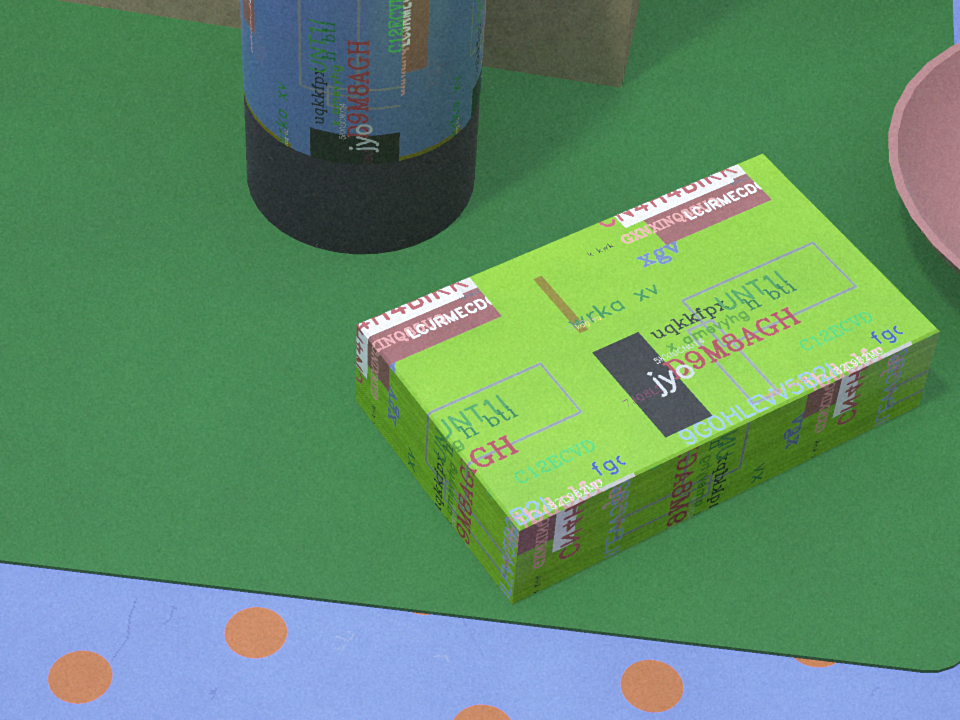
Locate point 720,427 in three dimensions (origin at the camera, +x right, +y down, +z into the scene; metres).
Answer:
(0.069, 0.019, 0.675)

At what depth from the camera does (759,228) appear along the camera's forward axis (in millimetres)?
730

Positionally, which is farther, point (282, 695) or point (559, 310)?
point (559, 310)

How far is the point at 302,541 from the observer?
2.250 ft

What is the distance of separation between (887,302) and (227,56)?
25.5 centimetres

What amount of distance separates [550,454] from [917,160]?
0.189 meters

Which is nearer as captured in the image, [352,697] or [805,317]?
[352,697]

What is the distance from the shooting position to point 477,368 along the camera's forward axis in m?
0.686

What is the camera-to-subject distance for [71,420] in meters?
0.712

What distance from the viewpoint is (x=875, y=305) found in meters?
0.710

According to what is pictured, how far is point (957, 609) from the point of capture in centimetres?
68.1

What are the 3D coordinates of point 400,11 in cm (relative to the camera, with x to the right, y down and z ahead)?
(-2.3, -10.2, 69.1)

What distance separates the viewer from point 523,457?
66.4 centimetres

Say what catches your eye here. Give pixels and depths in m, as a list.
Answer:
- box (639, 372): 0.688 m

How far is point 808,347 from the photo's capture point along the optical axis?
0.697 metres

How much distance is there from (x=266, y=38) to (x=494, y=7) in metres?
0.120

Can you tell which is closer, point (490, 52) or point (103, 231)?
point (103, 231)

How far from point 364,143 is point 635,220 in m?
0.087
